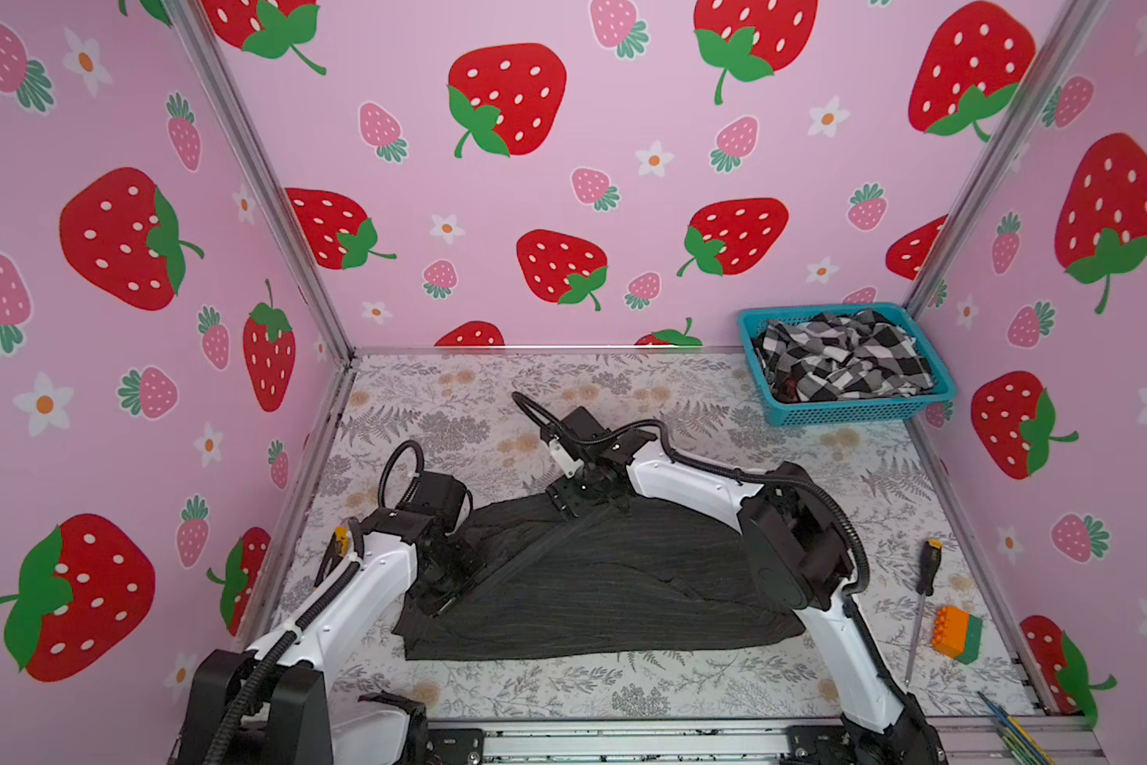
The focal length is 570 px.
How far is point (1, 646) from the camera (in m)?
0.542
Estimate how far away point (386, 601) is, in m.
0.556
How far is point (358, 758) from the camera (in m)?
0.555
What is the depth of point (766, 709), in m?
0.796
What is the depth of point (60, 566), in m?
0.599
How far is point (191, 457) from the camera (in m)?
0.812
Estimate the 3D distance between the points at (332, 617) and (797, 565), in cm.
43.3
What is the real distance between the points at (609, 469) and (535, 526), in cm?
23.3
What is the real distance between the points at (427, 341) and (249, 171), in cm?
44.9
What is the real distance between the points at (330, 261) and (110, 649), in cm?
70.7
